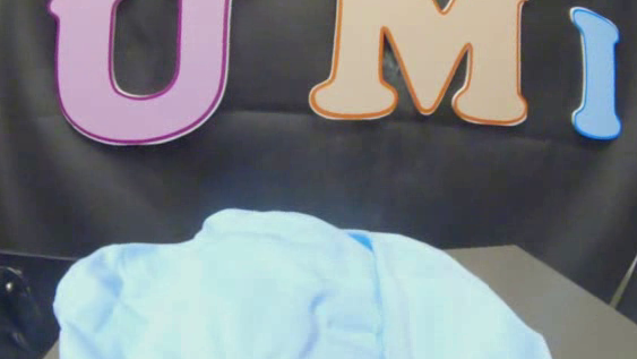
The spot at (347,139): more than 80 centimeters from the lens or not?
no

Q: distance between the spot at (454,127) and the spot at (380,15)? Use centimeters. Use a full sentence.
The distance from the spot at (454,127) to the spot at (380,15) is 23.1 centimeters.

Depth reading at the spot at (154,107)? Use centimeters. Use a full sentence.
Judging by eye, the spot at (154,107) is 50.4 centimeters from the camera.

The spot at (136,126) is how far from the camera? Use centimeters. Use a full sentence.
Judging by eye, the spot at (136,126) is 50.8 centimeters from the camera.

